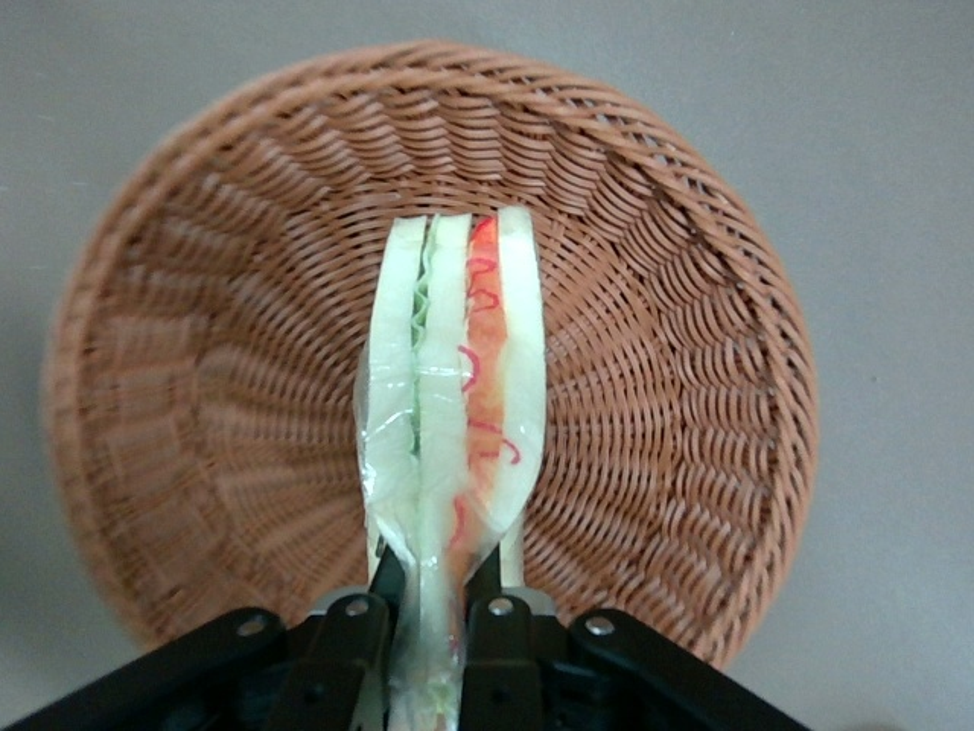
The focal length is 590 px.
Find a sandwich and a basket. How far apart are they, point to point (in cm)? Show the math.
Sandwich: pixel (452, 398), depth ≈ 14.8 cm
Basket: pixel (668, 367), depth ≈ 25.9 cm
Gap in the image plane ≈ 8.8 cm
Depth gap = 25.9 - 14.8 = 11.1 cm
Distance = sqrt(gap in the image plane^2 + depth gap^2) = sqrt(8.8^2 + 11.1^2) = 14.2 cm
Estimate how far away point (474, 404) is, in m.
0.15
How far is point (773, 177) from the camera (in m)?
0.26
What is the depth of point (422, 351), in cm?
15.2
